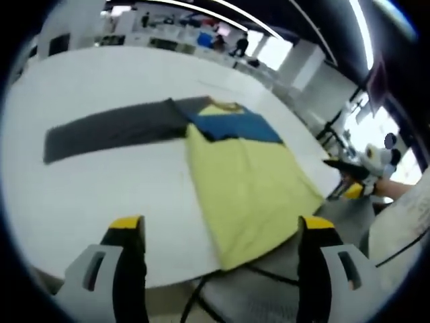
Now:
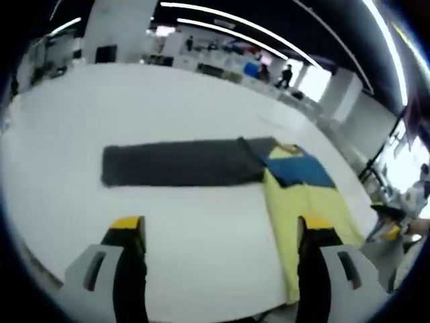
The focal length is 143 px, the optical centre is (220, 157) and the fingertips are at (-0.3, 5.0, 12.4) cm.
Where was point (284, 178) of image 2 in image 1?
[213, 133]
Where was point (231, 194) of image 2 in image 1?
[152, 150]
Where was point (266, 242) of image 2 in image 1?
[187, 196]
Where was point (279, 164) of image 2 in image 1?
[208, 120]
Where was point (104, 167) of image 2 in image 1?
[46, 147]
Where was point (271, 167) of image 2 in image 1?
[198, 122]
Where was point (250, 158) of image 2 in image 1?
[174, 115]
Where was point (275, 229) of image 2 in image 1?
[197, 181]
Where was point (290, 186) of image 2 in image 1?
[220, 140]
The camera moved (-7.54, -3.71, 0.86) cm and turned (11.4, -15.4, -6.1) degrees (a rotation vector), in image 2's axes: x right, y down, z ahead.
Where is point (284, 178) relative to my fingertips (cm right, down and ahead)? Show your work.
In image 1: (213, 133)
Lens distortion: too large to triangulate
Depth by eye ≈ 29.9 cm
Right of the camera ≈ 14.5 cm
Down from the camera ≈ 4.8 cm
From the fingertips = (right, down, depth) - fingertips = (14.5, 4.8, 29.9) - (-0.3, 5.0, 12.4) = (14.8, -0.2, 17.5) cm
Would closing now pinch that exact spot? no
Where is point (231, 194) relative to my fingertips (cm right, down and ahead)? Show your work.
In image 1: (152, 150)
Lens distortion: too large to triangulate
Depth by eye ≈ 23.6 cm
Right of the camera = (x - centre x) * depth / focal length = (231 - 220) * 23.6 / 143 = 1.8 cm
Down from the camera = (y - centre y) * depth / focal length = (194 - 157) * 23.6 / 143 = 6.1 cm
From the fingertips = (right, down, depth) - fingertips = (1.8, 6.1, 23.6) - (-0.3, 5.0, 12.4) = (2.1, 1.1, 11.2) cm
Would closing now pinch that exact spot? no
